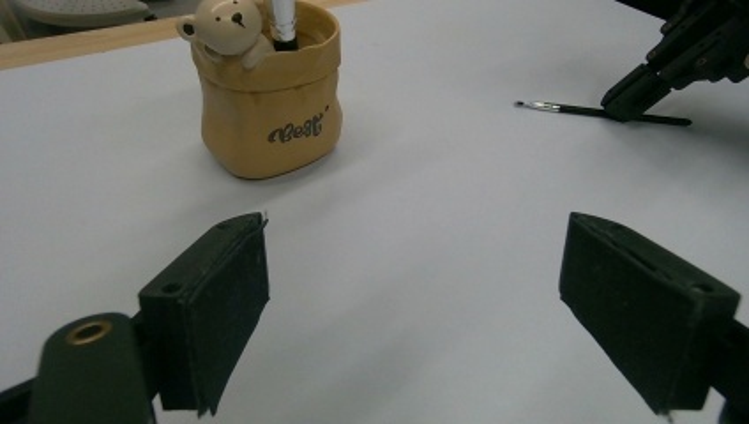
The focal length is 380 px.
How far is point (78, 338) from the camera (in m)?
0.062
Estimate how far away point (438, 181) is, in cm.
24.7
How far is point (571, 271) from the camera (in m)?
0.092
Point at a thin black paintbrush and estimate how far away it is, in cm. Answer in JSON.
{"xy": [544, 106], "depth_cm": 31.9}
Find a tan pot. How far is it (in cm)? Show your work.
Location: (271, 106)
Edge pixels: (203, 100), (336, 83)
Size in the image = sqrt((336 - 203)^2 + (100 - 83)^2) = 134 px
Physical size ≈ 7.3 cm
Distance from the camera = focal length * physical size / size in the image = 380 * 7.3 / 134 = 20.7 cm
